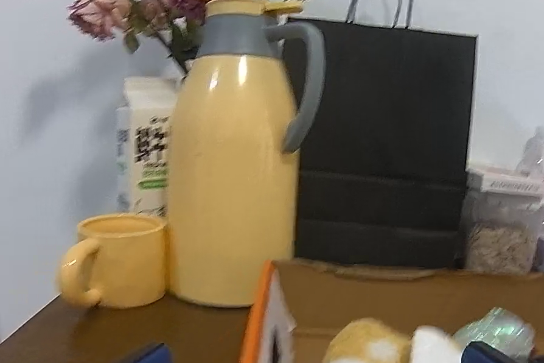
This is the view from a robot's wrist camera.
If a vertical line is drawn on the image halfway between the yellow mug seen at (115, 267) and the yellow thermos jug seen at (240, 130), is the yellow mug seen at (115, 267) to its left or right?
left
When the yellow mug seen at (115, 267) is pulled away from the yellow thermos jug seen at (240, 130), which side of the yellow mug seen at (115, 267) goes first, left or right?
left
